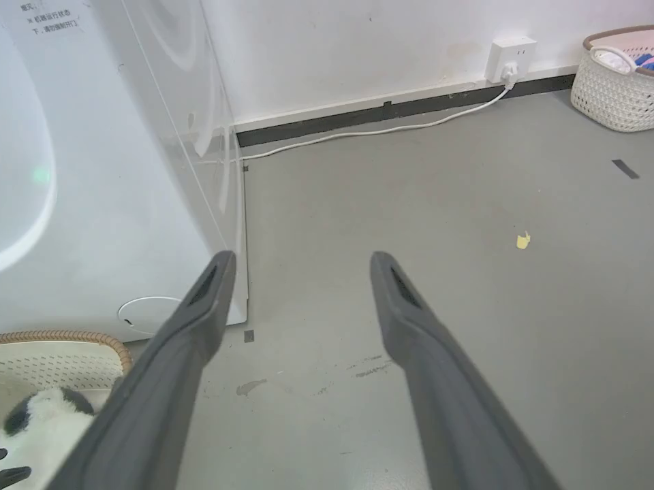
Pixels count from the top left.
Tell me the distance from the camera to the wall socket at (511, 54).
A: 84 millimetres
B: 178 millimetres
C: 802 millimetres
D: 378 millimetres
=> C
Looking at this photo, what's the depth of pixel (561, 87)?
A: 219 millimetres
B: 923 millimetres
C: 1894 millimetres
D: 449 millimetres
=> B
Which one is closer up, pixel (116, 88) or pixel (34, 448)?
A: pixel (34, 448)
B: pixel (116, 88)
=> B
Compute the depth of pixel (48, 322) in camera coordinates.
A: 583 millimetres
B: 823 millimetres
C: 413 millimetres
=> C
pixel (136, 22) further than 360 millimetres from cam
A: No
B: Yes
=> A
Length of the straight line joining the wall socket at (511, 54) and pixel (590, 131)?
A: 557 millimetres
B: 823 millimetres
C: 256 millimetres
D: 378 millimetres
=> C
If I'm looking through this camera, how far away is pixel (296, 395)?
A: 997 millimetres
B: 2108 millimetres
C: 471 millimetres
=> C
